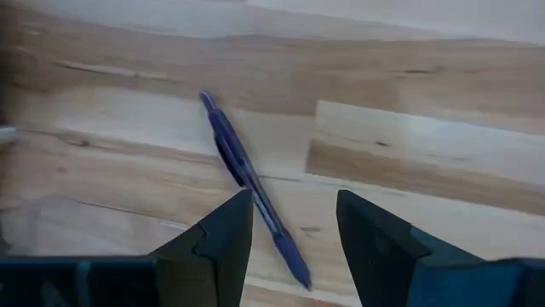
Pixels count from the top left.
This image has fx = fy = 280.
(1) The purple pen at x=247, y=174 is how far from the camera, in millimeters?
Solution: Approximately 174 mm.
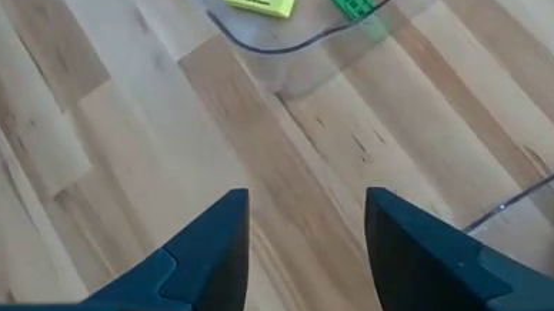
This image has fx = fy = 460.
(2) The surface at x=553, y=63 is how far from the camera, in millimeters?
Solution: Approximately 308 mm.
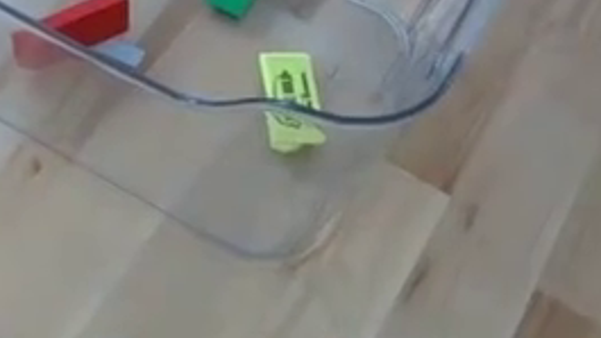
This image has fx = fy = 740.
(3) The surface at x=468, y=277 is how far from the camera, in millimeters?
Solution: Approximately 297 mm.
